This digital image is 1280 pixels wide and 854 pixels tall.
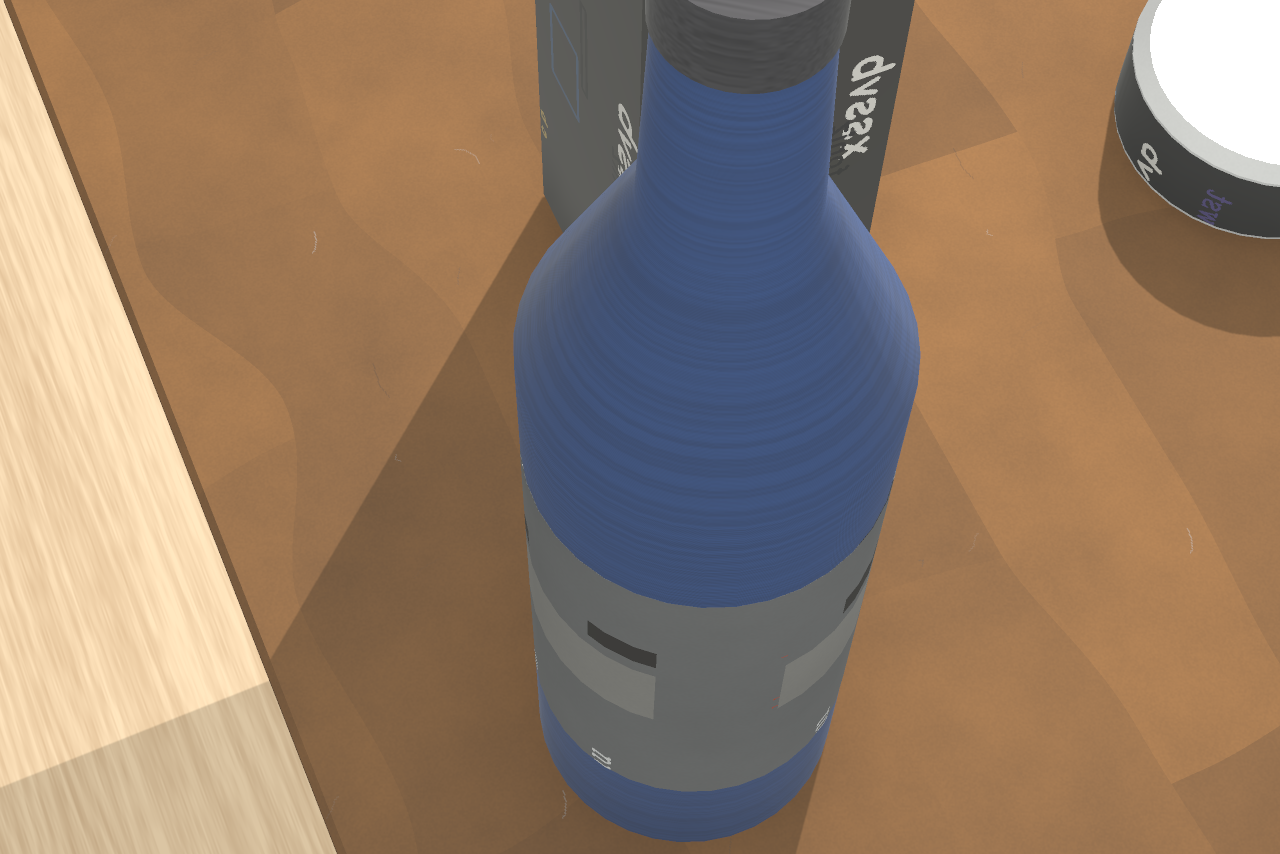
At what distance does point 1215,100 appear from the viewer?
2.055 feet

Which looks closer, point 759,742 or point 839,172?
point 759,742

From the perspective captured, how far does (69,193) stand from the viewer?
141.8 cm

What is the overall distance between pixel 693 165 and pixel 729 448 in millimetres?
63

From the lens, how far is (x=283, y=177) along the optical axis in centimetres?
65.2

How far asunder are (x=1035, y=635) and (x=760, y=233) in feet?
0.870

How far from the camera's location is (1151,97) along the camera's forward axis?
2.067ft

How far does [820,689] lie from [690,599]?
0.085 m

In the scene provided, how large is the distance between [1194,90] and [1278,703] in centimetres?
17.5

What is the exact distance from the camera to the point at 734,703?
0.474 metres

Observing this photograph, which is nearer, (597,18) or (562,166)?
(597,18)

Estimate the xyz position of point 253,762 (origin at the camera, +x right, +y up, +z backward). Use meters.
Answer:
(-0.217, -0.188, -1.242)

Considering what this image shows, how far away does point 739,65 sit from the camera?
313 mm

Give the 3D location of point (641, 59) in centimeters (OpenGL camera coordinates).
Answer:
(0.0, 8.2, -49.3)

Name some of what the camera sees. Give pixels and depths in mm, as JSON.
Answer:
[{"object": "bottle", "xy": [709, 431], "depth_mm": 381}]

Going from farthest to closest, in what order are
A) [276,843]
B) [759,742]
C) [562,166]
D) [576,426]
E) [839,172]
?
[276,843], [562,166], [839,172], [759,742], [576,426]

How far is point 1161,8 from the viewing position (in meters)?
0.642

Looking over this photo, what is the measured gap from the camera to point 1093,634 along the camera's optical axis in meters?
0.588
